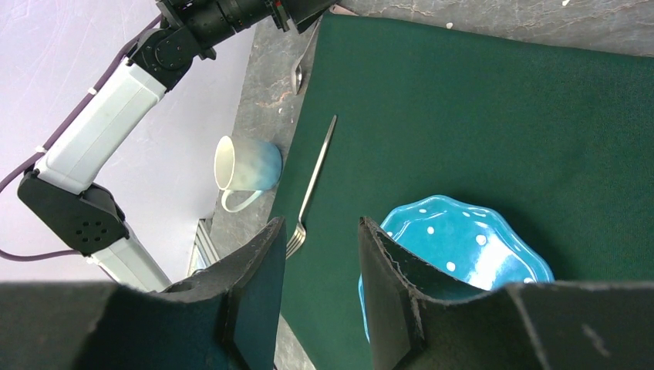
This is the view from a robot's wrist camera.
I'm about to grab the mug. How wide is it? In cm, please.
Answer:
10.9cm
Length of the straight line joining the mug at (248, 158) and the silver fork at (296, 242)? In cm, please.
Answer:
15.2cm
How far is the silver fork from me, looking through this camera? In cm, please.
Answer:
50.8cm
